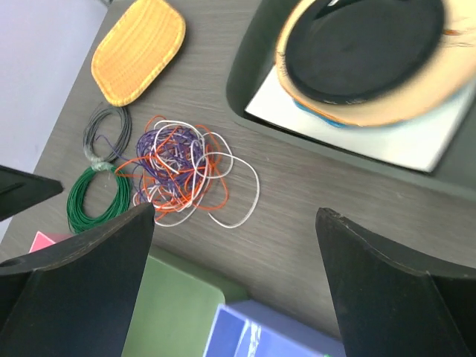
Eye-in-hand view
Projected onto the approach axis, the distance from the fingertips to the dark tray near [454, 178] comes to nine centimetres.
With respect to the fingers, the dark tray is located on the right.
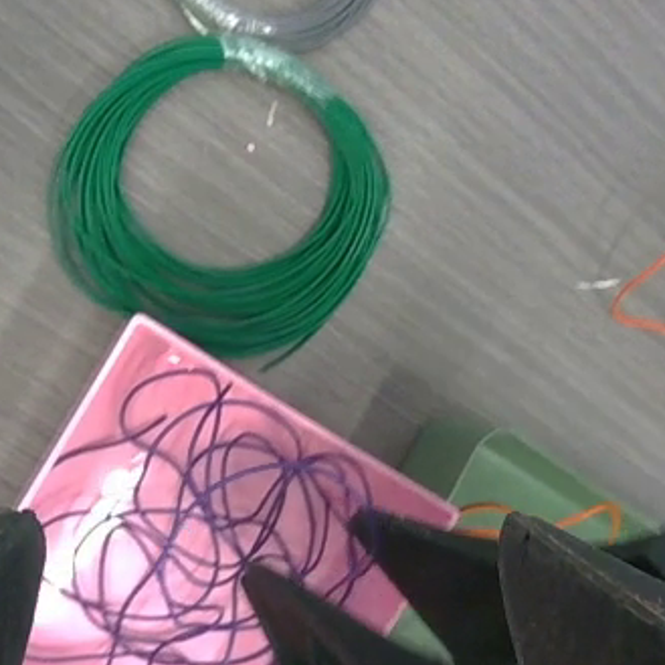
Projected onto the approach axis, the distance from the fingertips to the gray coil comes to twenty-seven centimetres.
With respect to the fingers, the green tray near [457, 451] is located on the right.
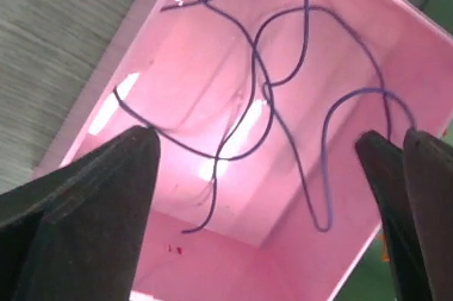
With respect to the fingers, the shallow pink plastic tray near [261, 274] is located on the left.
